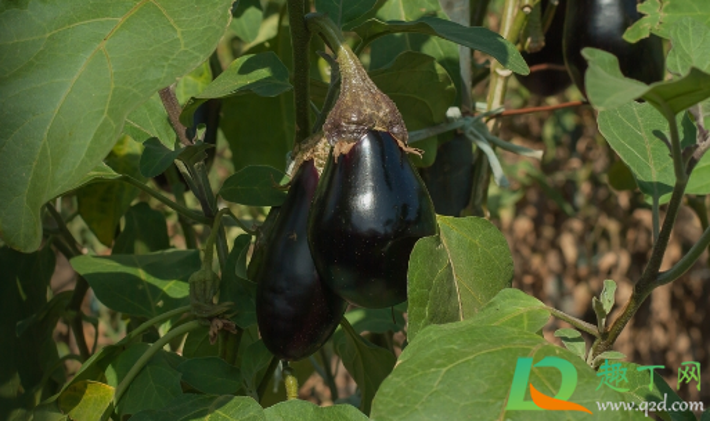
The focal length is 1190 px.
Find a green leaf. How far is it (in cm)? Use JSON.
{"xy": [450, 35], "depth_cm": 84.7}
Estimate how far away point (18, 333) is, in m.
1.135
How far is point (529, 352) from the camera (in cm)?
76.5
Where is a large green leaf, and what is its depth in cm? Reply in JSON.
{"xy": [140, 280], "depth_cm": 107.2}
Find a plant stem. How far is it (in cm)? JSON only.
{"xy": [658, 248], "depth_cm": 82.7}
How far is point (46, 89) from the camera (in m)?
0.704
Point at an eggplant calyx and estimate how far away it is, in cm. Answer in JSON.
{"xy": [360, 107], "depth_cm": 81.7}
